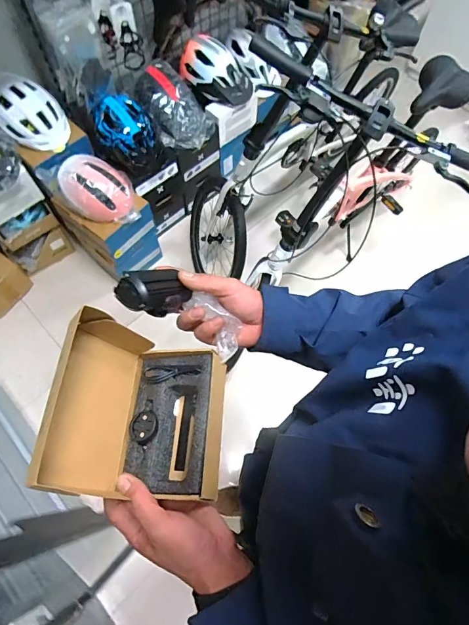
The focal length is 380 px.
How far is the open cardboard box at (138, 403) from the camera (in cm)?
41.4
